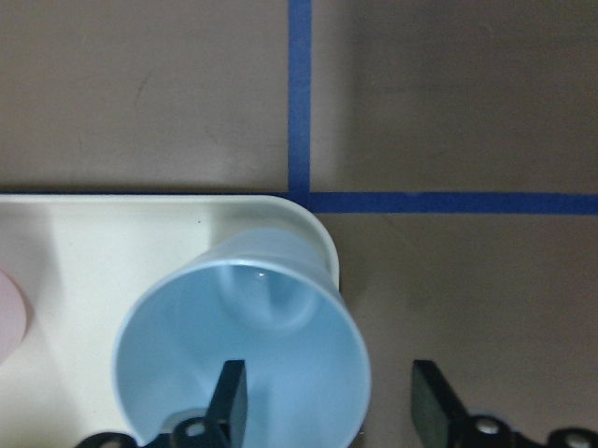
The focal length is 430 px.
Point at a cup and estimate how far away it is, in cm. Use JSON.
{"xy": [258, 301], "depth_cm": 21.1}
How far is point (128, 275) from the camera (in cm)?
21.0
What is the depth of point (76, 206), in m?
0.202
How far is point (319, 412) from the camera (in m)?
0.147
